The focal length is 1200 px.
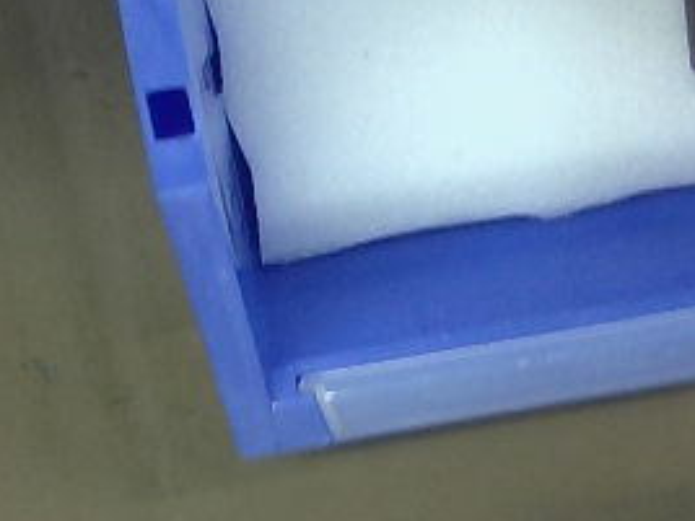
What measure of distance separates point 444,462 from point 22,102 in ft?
0.579

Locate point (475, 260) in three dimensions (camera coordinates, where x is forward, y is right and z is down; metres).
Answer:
(0.360, 0.038, 0.000)

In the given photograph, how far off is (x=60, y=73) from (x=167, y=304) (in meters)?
0.079

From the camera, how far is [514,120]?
1.213ft

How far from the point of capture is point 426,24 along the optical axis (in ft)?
1.185

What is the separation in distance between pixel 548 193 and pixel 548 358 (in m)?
0.068

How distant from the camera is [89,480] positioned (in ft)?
1.268

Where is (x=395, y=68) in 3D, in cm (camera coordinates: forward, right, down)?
(36.4, 1.4, -5.8)

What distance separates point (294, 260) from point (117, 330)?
0.060 metres

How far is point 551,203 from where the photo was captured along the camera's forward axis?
0.376 m

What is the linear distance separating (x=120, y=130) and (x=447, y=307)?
113 mm

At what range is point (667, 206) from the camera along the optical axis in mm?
374

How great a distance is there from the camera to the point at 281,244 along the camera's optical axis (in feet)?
1.223

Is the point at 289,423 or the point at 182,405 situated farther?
the point at 182,405

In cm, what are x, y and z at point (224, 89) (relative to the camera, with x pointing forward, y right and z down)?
(35.8, -3.7, -5.2)

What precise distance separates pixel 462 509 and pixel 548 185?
10.9 cm

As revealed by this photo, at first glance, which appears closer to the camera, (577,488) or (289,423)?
(289,423)

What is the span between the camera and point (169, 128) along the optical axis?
250 mm

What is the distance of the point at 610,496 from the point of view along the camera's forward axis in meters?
0.401

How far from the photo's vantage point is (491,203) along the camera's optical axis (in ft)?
1.229
